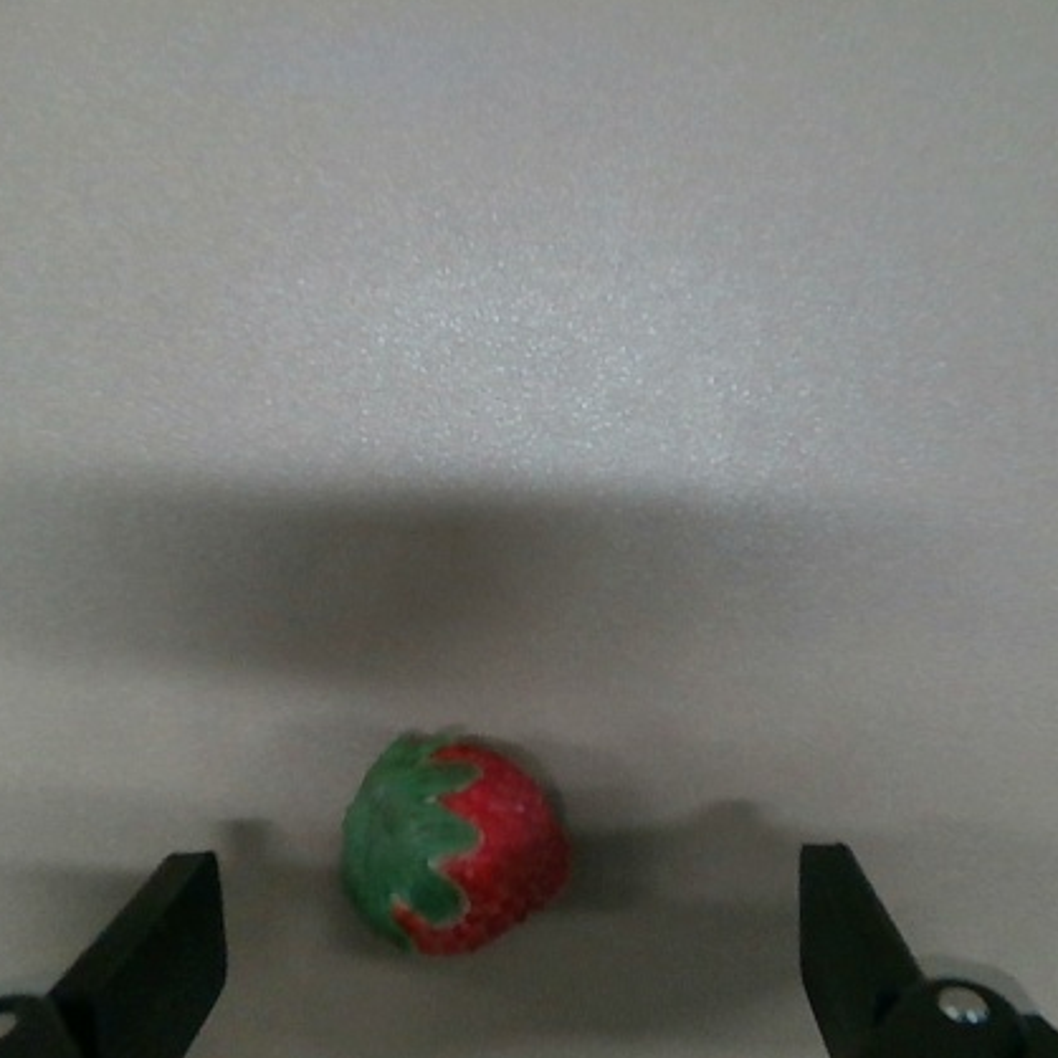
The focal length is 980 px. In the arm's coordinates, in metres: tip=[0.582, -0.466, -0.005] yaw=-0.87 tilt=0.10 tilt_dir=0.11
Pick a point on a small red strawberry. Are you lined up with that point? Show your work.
Small red strawberry: at (456, 849)
Where the gripper would land: (513, 869)
Error right in the image: about -0.008 m
Error up in the image: about 0.012 m
Image right, in the arm's axes = (cos(yaw), sin(yaw)) = (cos(-0.87), sin(-0.87)) = (0.645, -0.764)
Image up, in the arm's axes = (-sin(yaw), cos(yaw)) = (0.764, 0.645)
Move = error right * image right + error up * image up = -0.008 * (0.645, -0.764) + 0.012 * (0.764, 0.645) = (0.004, 0.014) m
New position = tip + move = (0.582, -0.466) + (0.004, 0.014) = (0.586, -0.452) m
Length of the move = sqrt(0.004^2 + 0.014^2) = 0.015 m
Lined up (within 0.02 m)? 0.015 < 0.02, so yes
